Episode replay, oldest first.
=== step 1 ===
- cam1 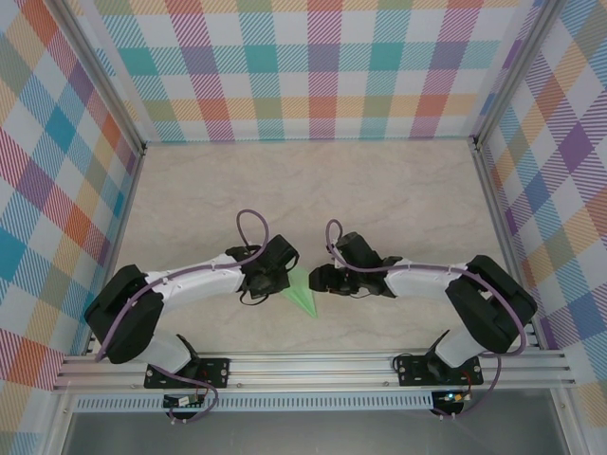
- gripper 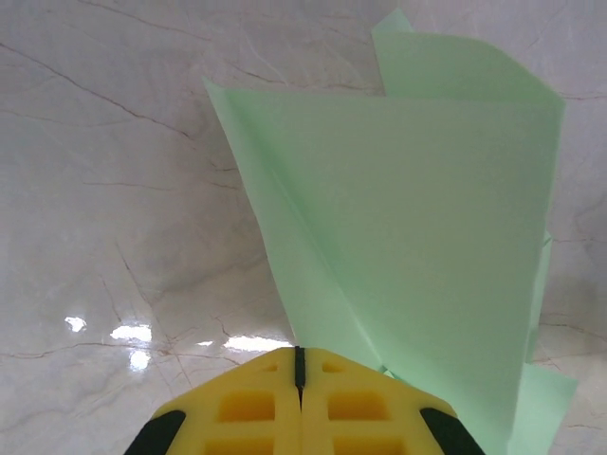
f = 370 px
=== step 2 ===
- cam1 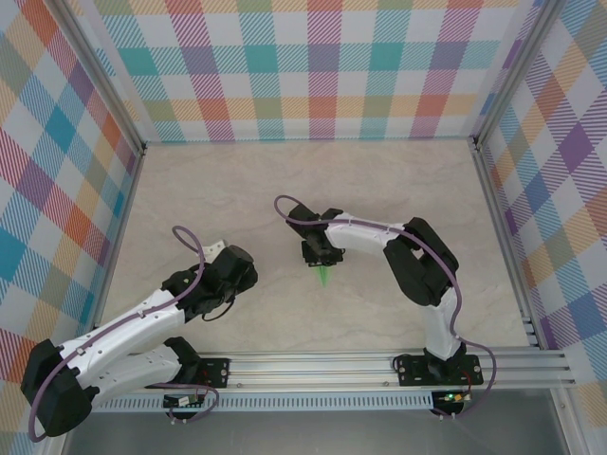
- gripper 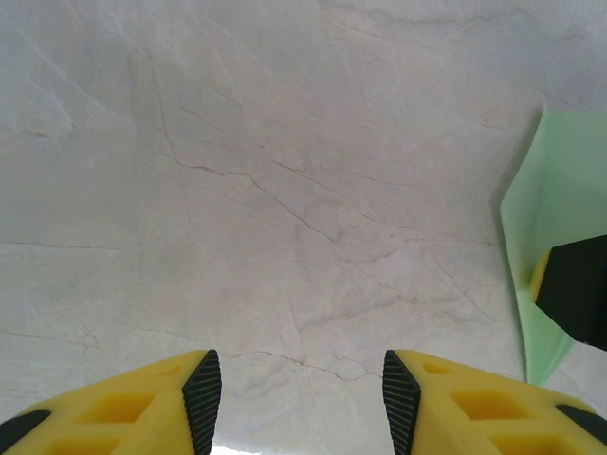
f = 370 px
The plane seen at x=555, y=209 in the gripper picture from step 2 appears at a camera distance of 27.1 cm.
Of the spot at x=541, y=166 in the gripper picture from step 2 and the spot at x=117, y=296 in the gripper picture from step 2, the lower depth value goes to the spot at x=117, y=296 in the gripper picture from step 2.
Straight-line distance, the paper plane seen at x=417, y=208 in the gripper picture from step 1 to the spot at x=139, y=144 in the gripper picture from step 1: 8.9 cm.
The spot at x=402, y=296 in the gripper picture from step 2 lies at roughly 22.0 cm from the camera.
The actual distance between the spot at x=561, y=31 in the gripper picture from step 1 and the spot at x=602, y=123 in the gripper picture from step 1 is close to 3.6 cm.
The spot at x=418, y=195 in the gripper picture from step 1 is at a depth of 12.3 cm.
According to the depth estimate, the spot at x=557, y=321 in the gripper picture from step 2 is 20.6 cm from the camera.
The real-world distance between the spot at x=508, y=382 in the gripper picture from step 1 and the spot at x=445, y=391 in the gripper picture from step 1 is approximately 2.6 cm.
